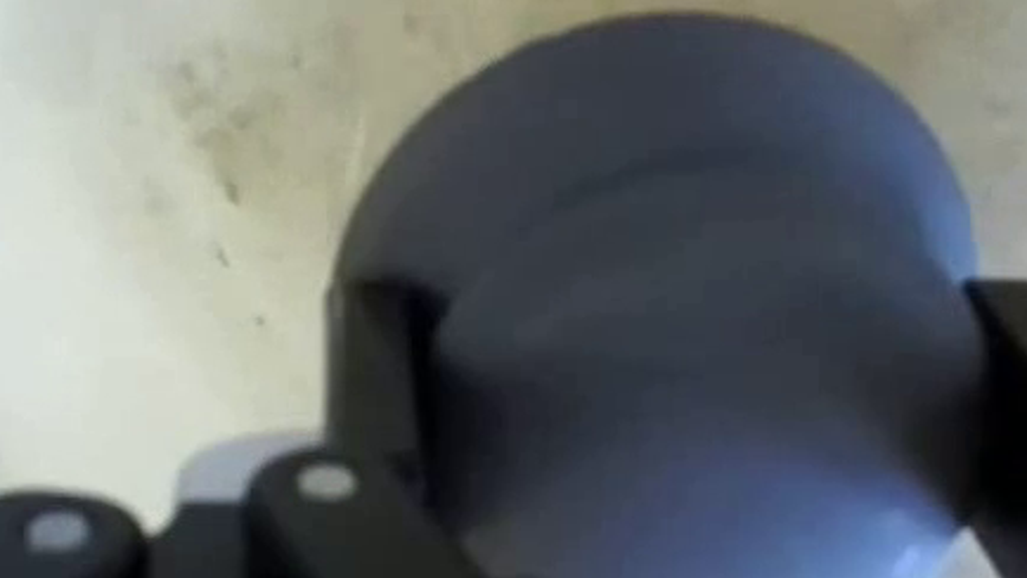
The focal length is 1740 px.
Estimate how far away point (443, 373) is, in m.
0.153
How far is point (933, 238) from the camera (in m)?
0.157
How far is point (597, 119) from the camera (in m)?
0.157
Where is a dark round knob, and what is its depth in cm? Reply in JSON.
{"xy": [696, 553], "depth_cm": 15.0}
